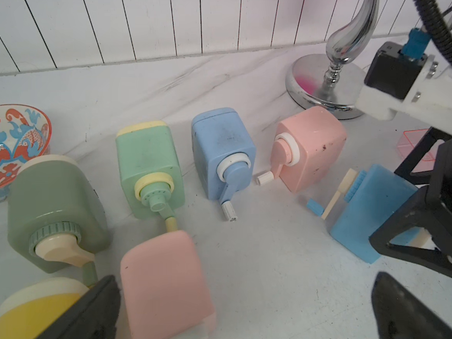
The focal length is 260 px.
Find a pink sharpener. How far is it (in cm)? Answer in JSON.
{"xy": [171, 313], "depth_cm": 16.3}
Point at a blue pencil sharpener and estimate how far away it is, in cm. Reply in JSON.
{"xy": [223, 147], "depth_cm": 25.0}
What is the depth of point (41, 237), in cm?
18.9
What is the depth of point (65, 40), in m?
0.430
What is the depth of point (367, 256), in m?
0.259
